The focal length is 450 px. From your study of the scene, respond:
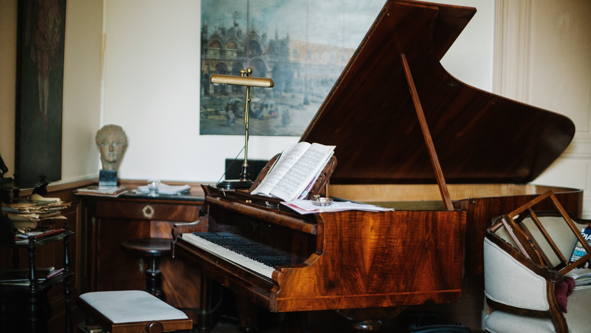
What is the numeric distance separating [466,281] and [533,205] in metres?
1.22

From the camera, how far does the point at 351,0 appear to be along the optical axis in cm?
377

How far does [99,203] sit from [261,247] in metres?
1.69

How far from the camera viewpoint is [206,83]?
3738 millimetres

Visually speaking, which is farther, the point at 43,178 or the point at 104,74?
the point at 104,74

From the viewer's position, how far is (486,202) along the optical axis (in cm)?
246

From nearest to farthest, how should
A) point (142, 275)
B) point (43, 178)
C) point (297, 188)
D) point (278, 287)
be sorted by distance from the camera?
point (278, 287)
point (297, 188)
point (43, 178)
point (142, 275)

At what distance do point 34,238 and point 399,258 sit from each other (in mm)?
1679

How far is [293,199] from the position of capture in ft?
6.29

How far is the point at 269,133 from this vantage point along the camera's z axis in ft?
12.4

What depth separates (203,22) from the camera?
12.2ft

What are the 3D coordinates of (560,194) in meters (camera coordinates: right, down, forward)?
(1.60, 0.17, 2.71)

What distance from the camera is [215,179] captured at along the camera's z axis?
3.83m

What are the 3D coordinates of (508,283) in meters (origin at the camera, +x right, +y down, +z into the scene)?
(1.02, 0.56, 2.14)

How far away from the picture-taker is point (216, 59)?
12.2 ft

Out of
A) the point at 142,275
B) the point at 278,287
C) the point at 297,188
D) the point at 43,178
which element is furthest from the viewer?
the point at 142,275

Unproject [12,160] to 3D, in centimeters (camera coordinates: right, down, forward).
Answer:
(-163, -4, 258)

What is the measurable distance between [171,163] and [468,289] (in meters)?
2.61

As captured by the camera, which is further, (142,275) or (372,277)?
(142,275)

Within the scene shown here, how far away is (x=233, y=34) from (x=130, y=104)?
1.05 metres

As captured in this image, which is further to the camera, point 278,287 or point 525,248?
point 525,248

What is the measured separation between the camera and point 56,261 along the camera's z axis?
121 inches

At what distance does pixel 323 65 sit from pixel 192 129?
123 centimetres
